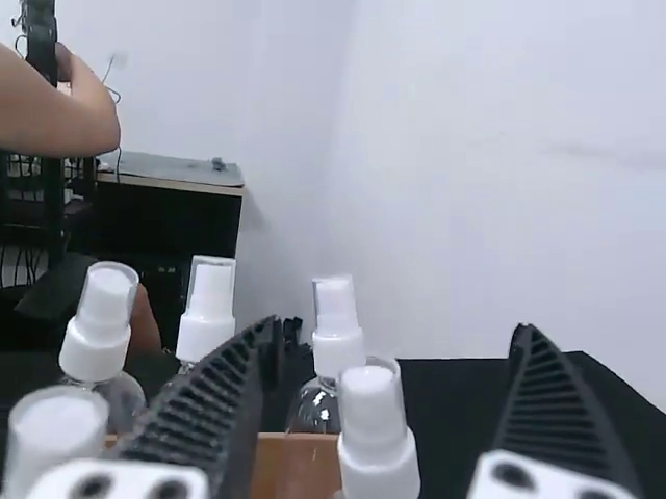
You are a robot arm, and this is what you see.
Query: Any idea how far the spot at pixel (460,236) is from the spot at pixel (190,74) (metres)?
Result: 1.063
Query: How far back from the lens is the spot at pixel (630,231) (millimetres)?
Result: 537
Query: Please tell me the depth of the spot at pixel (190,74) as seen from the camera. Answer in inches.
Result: 58.5
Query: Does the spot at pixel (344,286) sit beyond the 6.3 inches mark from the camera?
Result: yes
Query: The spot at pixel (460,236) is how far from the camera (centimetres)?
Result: 83.6
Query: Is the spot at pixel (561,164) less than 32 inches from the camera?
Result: yes
